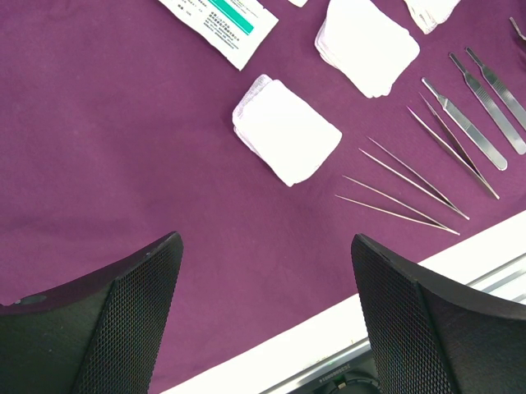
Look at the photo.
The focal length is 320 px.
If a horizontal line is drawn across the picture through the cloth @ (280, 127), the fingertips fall below it.
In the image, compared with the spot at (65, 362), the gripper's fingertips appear higher.
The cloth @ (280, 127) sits 98 millimetres from the gripper's fingertips.
